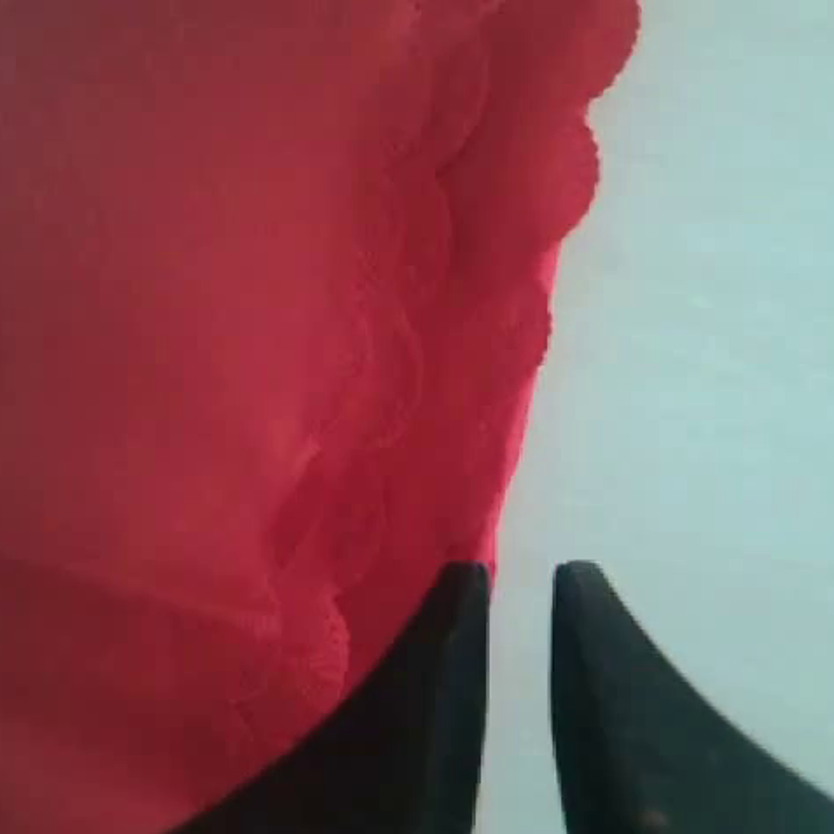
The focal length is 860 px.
1. what's the forward distance to the red cloth at x=222, y=264 from the fingertips along the gripper's axis
13.0 centimetres
2. Tell me the sideways offset of the red cloth at x=222, y=264 relative to the end effector.
7.9 centimetres to the left
3. Looking at the wrist feed, should the fingers be moved up or down to point at the red cloth at x=222, y=264?
up
